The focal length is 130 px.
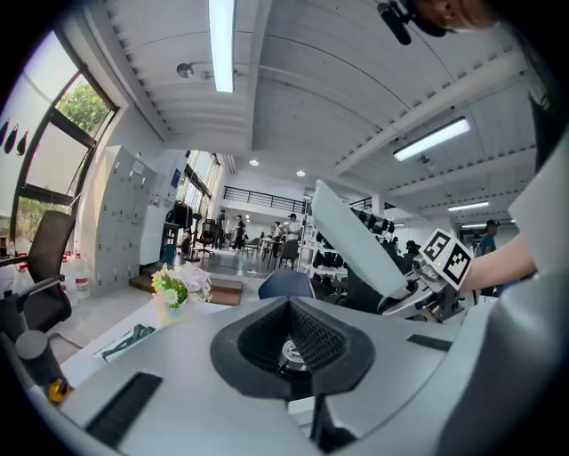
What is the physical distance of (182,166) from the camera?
2.828 m

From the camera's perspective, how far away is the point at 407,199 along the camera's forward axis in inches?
126.31

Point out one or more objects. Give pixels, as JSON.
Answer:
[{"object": "pan", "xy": [356, 236]}, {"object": "burner", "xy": [288, 351]}]

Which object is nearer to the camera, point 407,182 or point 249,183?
point 407,182

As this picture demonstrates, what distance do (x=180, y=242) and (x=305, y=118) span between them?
14.014ft

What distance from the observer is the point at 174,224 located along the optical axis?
2611 mm

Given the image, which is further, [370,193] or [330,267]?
[370,193]

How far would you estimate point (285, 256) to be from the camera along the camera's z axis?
114.03 inches

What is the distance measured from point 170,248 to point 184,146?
218.9 centimetres

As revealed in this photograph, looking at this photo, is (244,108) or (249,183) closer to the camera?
(244,108)

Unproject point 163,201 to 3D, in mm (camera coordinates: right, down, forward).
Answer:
(-2815, -644, 2377)

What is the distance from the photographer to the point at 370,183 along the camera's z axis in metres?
3.032

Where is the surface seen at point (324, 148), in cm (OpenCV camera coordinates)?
(68.5, -153.2, 224.7)

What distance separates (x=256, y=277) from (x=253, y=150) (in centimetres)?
257.7

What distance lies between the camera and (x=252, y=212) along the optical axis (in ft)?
15.115

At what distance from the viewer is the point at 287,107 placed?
1.485m

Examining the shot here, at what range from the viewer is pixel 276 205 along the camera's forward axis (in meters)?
4.628

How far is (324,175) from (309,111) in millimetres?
1407
